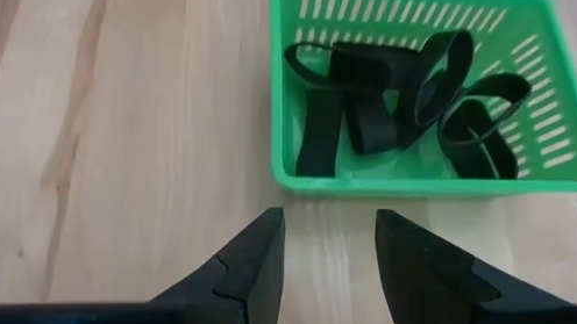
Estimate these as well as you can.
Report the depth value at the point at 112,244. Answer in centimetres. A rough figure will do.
18
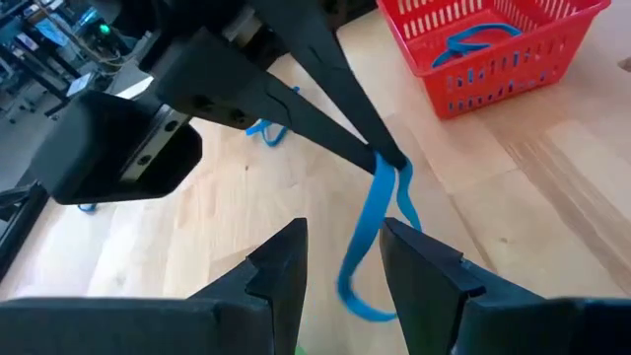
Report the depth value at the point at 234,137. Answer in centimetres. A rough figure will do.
36
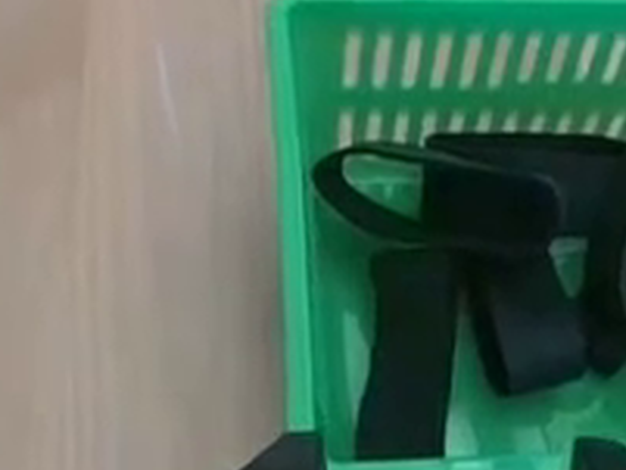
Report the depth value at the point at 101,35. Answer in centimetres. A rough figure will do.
29
